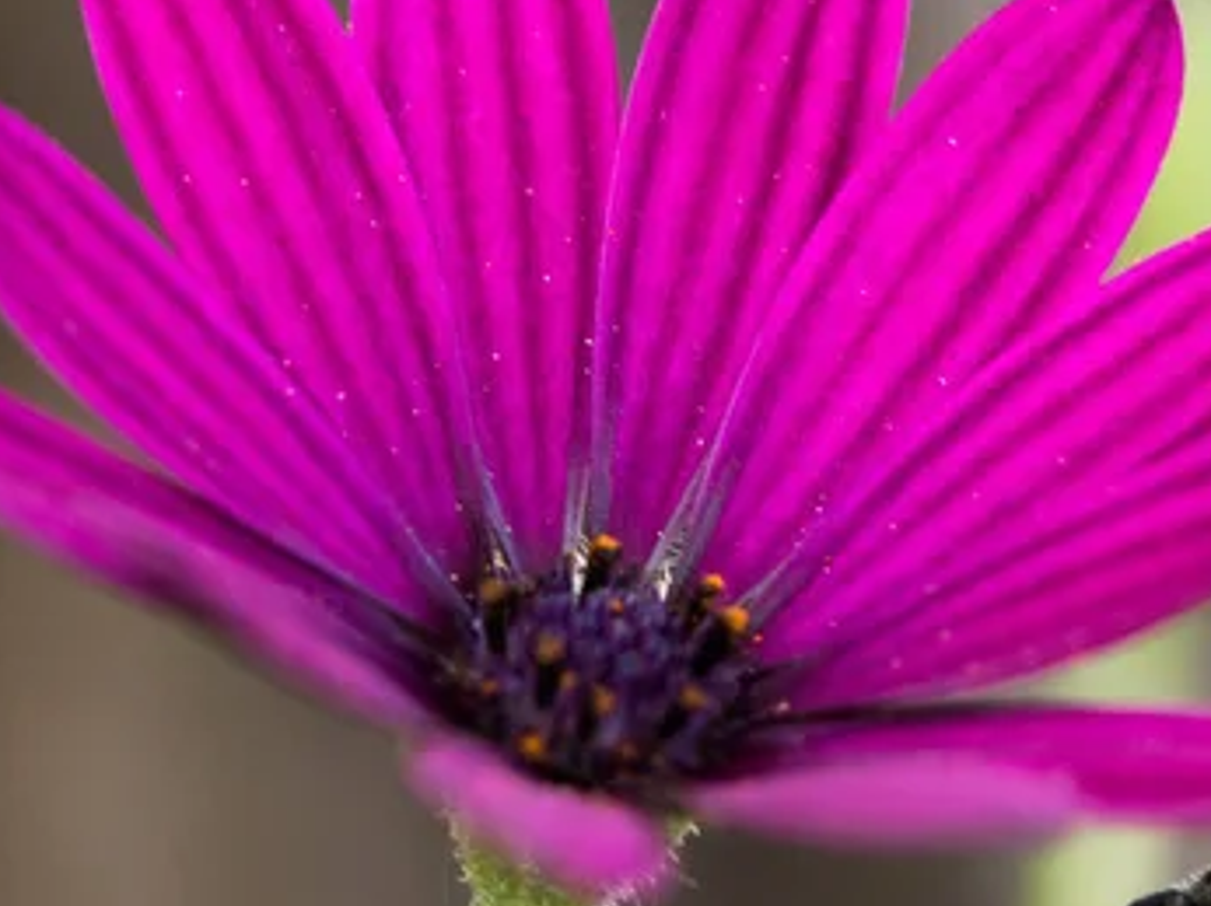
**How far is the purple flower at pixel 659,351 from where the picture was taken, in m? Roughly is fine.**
0.14 metres

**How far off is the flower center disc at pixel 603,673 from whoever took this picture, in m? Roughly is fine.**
0.14 metres

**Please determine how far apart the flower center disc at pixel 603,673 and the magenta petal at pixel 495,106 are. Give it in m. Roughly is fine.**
0.02 metres

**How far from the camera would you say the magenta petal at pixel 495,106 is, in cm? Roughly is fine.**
14 centimetres

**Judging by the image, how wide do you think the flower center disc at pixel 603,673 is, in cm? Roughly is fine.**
1 centimetre

